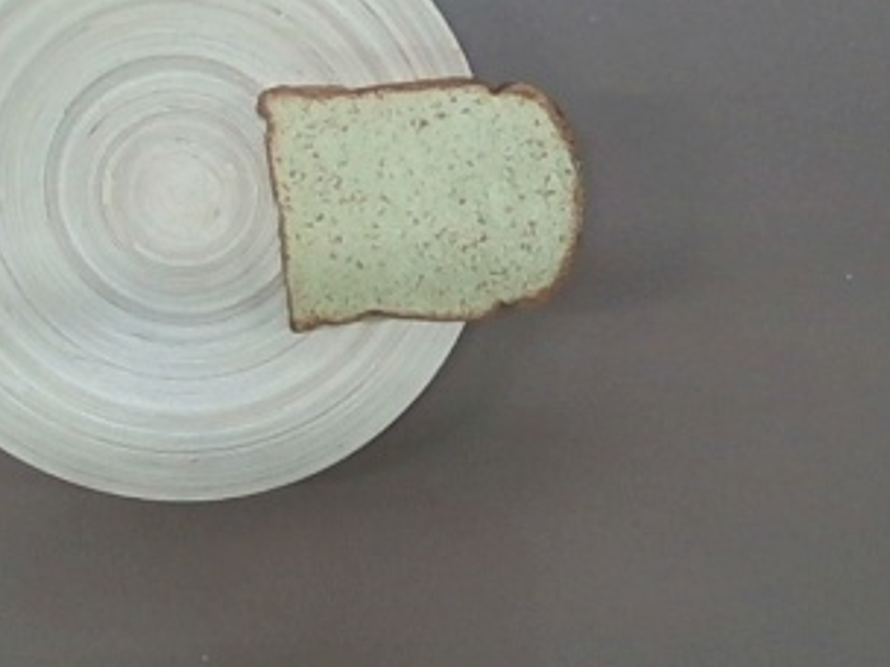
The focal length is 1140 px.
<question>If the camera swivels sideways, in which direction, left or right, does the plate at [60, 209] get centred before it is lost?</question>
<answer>left</answer>
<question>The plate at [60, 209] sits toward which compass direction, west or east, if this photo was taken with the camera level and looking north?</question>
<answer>west</answer>
